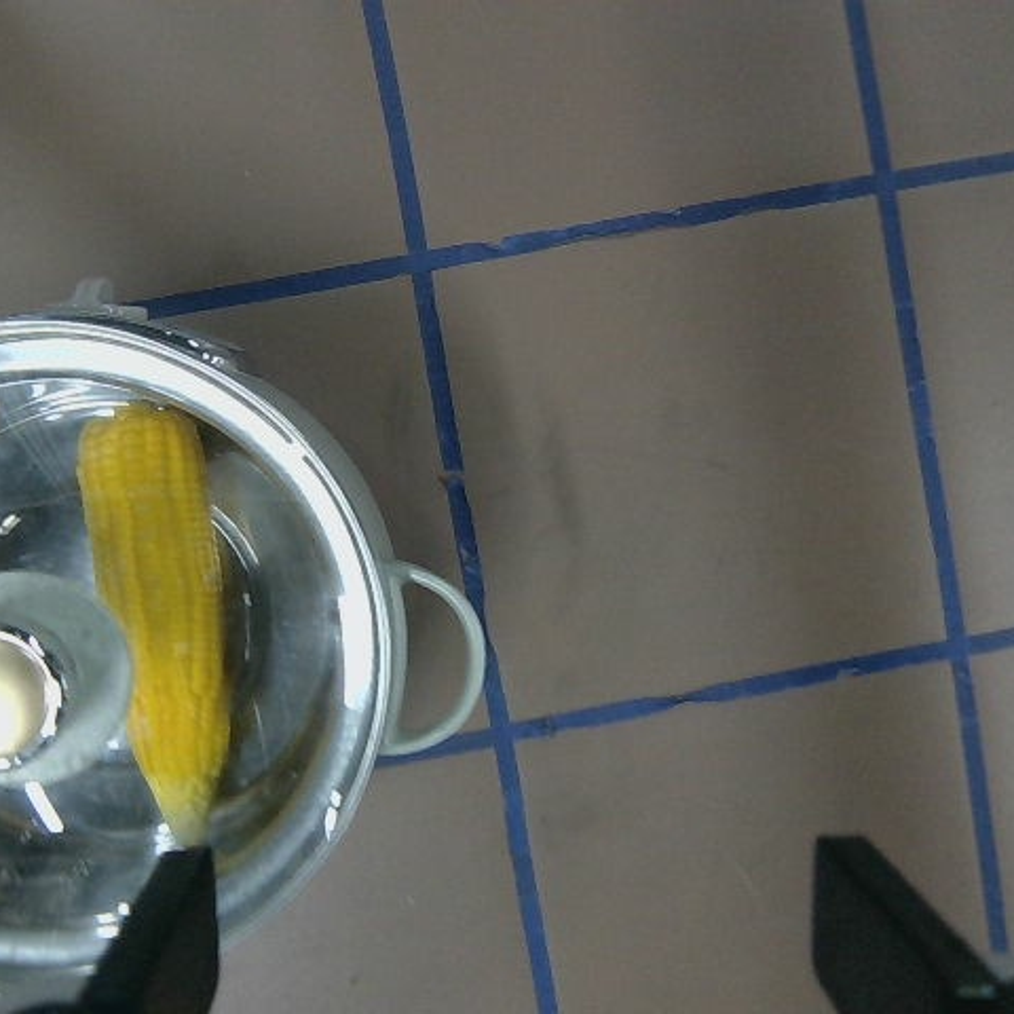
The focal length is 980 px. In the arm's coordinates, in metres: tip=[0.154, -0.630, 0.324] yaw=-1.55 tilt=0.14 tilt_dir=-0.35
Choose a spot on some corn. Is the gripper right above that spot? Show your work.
Corn: at (142, 459)
Where the gripper would land: (434, 649)
Error right in the picture ~ -0.113 m
Error up in the picture ~ 0.086 m
Picture right, in the arm's axes = (cos(yaw), sin(yaw)) = (cos(-1.55), sin(-1.55)) = (0.021, -1.000)
Picture up, in the arm's axes = (-sin(yaw), cos(yaw)) = (1.000, 0.021)
Move = error right * picture right + error up * picture up = -0.113 * (0.021, -1.000) + 0.086 * (1.000, 0.021) = (0.084, 0.115) m
Target = tip + move = (0.154, -0.630) + (0.084, 0.115) = (0.238, -0.515) m
Length of the move = sqrt(0.084**2 + 0.115**2) = 0.142 m
Lined up (within 0.02 m)? 0.142 >= 0.02, so no
